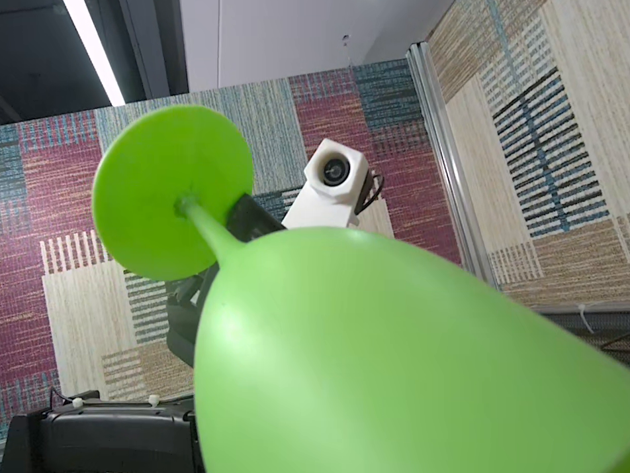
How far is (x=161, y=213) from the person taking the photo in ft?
0.60

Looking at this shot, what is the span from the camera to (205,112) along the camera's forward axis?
18.2 centimetres

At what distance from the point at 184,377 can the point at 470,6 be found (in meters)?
0.80

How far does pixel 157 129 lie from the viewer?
0.560 feet

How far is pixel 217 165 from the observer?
0.640 ft

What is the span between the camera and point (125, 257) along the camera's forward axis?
0.591 ft

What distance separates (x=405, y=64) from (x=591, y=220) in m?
0.50

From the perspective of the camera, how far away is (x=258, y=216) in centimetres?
22.0

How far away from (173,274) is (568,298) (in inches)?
29.55

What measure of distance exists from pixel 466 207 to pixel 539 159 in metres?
0.21

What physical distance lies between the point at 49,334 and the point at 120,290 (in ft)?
0.46

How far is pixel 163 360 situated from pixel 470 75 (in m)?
0.75

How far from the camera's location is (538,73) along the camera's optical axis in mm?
726

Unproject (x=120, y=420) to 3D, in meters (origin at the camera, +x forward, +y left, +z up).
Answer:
(0.360, 0.167, -0.148)

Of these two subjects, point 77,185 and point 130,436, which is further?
point 77,185

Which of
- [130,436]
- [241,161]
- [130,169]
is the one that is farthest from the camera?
[130,436]

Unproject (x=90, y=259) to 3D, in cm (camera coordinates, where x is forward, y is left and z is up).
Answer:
(78.3, 41.4, -4.0)

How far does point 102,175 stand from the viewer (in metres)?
0.17

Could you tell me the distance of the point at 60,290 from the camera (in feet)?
2.50

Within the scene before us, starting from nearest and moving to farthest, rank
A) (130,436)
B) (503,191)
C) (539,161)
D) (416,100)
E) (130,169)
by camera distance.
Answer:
(130,169) → (130,436) → (539,161) → (503,191) → (416,100)

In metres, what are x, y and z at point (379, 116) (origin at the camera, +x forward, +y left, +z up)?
(0.976, -0.130, 0.235)

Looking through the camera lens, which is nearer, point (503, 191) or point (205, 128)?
point (205, 128)
